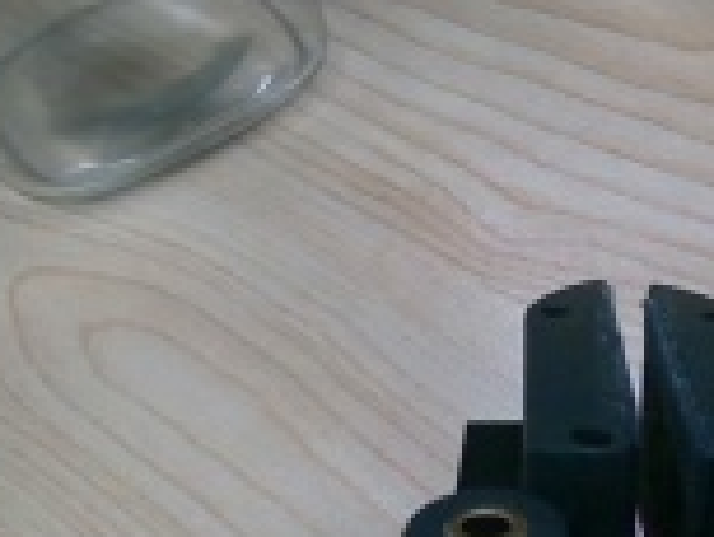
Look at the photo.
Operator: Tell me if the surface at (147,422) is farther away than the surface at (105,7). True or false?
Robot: False.
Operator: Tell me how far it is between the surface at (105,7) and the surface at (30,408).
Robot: Around 76 millimetres.
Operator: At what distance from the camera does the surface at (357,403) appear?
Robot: Around 159 millimetres.
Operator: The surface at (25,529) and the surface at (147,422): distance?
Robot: Around 23 millimetres.
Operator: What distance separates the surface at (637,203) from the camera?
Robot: Around 175 millimetres.
